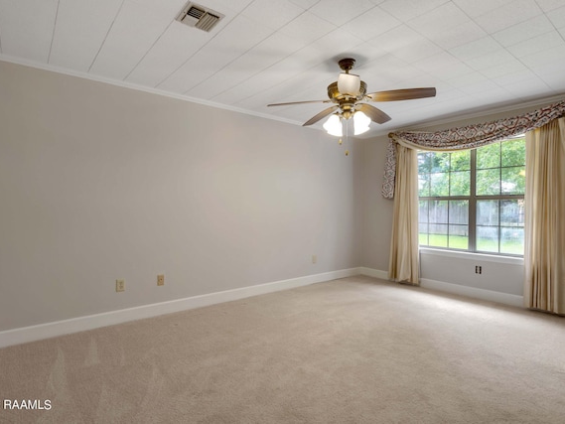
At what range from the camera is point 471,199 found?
176 inches

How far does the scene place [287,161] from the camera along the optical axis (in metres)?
4.66

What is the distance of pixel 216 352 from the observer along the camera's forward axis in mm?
2644

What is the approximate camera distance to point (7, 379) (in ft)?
7.17

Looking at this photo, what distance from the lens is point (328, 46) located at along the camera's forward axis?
8.03ft

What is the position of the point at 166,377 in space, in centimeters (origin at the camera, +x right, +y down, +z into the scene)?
(-80, 115, 224)

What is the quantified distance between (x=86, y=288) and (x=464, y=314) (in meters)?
3.94

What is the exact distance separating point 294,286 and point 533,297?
113 inches

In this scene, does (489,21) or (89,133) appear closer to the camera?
(489,21)

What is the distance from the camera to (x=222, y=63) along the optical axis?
276 cm

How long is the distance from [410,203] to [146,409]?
423 centimetres

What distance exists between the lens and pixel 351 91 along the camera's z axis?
2491 mm

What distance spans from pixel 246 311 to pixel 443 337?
200cm

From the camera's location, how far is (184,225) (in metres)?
3.69

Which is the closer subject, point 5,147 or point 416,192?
point 5,147

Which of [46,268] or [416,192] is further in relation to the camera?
[416,192]

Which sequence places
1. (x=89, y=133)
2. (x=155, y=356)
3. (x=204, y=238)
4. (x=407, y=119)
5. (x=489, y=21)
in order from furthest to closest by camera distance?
(x=407, y=119) → (x=204, y=238) → (x=89, y=133) → (x=155, y=356) → (x=489, y=21)

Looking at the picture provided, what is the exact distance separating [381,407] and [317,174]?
3592mm

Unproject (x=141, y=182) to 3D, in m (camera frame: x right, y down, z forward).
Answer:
(-1.47, -0.31, 3.38)

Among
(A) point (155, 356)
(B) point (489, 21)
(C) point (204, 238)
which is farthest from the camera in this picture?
(C) point (204, 238)

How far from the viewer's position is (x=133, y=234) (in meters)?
3.35

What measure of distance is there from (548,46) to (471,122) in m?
1.97

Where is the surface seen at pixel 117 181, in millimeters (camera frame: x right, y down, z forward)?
(-1650, -308, 3240)
